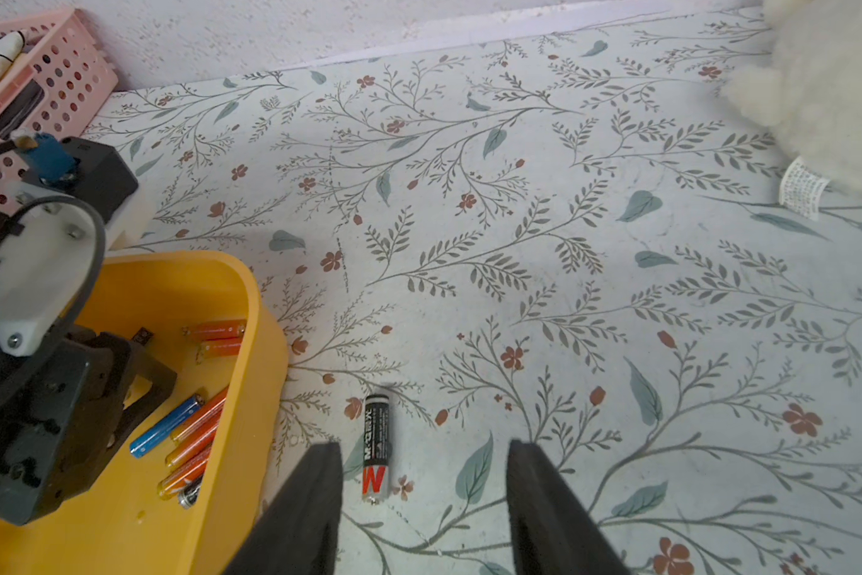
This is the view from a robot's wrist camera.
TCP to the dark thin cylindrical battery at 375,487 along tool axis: 7.4 cm
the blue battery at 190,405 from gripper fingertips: 22.0 cm
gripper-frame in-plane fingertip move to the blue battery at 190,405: 14.3 cm left, 11.6 cm down
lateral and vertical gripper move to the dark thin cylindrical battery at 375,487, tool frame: 2.5 cm left, 11.7 cm down
